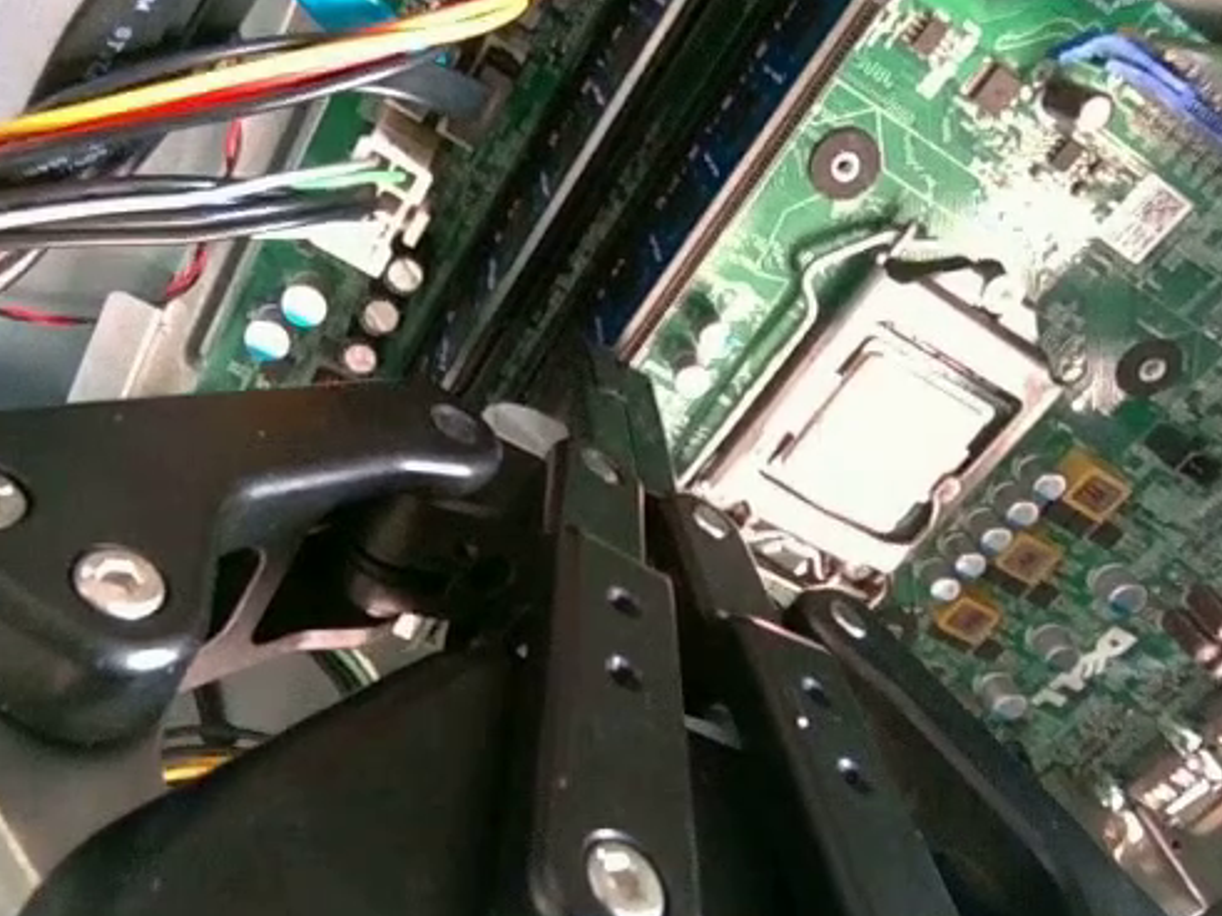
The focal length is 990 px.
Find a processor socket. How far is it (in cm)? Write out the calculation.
Pixel: (877, 426)
Edge pixels: (776, 529), (986, 314)
Span in the image = √((986 − 776)² + (529 − 314)²) = 301 px
Real span ≈ 5.6 cm
Depth = focal length × real span ÷ span in the image = 990 × 5.6 ÷ 301 = 18.4 cm
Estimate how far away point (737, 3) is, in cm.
14.4
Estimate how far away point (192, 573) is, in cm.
7.8
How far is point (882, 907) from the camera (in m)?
0.071
